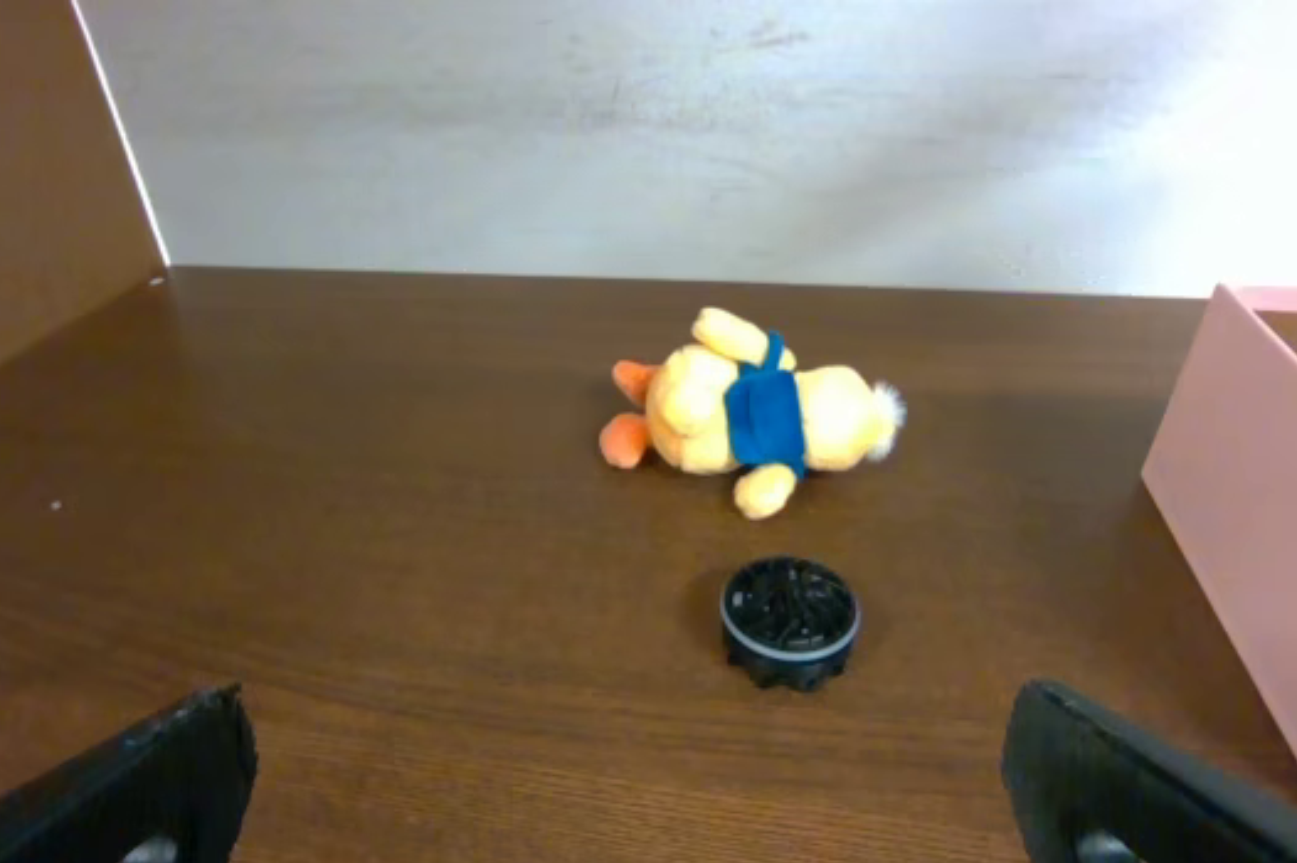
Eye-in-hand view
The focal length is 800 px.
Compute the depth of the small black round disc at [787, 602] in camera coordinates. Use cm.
30.6

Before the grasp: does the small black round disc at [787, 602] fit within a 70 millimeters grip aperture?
Yes

